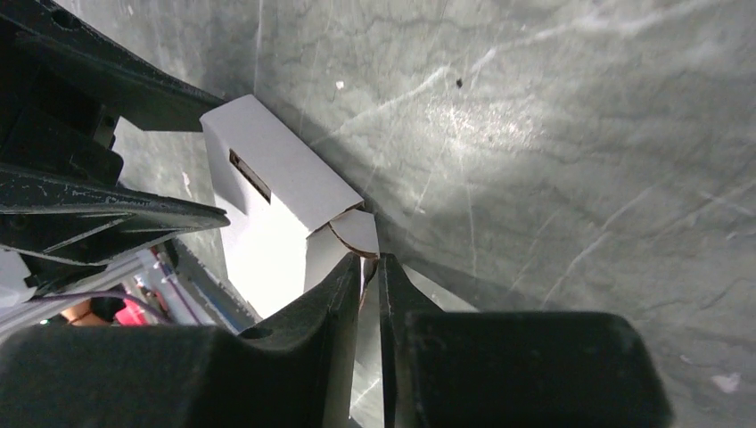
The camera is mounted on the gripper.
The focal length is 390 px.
Prompt: Say the depth of the paper box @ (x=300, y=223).
1) 6 centimetres 2) 14 centimetres 3) 30 centimetres
Response: 2) 14 centimetres

Prompt: is the paper box on the gripper's right side
1) Yes 2) No
Response: 2) No

